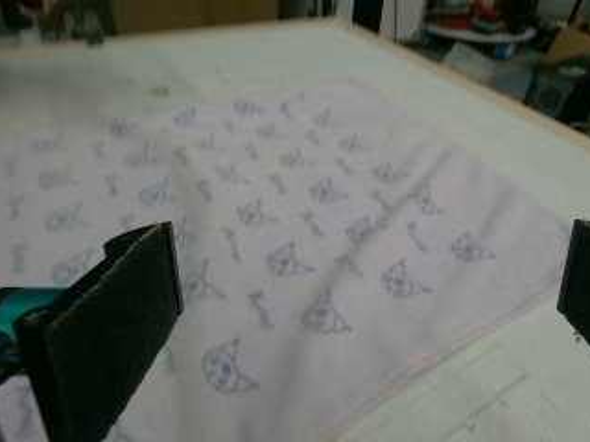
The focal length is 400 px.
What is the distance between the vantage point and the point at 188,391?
7.41 inches

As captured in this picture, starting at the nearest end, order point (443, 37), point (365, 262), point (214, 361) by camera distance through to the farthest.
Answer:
point (214, 361) → point (365, 262) → point (443, 37)

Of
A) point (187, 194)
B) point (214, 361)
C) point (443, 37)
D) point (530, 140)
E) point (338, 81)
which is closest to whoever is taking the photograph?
point (214, 361)

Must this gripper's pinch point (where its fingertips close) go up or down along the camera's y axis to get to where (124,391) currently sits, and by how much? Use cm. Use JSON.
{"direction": "down", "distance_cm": 2.3}

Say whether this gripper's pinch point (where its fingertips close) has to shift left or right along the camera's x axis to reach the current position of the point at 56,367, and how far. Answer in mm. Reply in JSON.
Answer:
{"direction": "left", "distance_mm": 50}

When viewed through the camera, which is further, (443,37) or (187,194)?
(443,37)

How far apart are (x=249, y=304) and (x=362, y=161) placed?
0.17 m

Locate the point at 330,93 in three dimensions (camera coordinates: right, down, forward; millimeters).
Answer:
(42, -147, 457)

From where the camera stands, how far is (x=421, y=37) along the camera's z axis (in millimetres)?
2676

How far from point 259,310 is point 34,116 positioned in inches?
12.76

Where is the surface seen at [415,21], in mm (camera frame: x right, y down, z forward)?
(788, -1303, 2543)

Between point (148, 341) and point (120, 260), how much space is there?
0.058 feet

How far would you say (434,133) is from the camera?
38.6cm

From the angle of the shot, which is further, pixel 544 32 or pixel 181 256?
pixel 544 32

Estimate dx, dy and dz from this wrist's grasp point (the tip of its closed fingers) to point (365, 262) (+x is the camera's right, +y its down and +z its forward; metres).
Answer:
(0.027, 0.020, 0.139)

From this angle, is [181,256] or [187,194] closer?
[181,256]

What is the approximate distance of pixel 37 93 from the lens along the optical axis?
439 mm

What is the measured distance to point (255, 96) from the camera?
1.451 feet

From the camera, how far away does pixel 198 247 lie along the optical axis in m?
0.26

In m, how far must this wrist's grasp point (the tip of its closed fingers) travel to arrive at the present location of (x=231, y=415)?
0.11

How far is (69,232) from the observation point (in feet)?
0.89

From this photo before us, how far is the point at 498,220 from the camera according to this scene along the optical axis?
286 mm

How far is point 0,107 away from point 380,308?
16.37 inches

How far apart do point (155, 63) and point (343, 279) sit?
41.7cm

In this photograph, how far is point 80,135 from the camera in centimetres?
37.1

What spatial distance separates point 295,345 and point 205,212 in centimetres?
12.2

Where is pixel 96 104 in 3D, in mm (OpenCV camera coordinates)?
(-201, -119, 423)
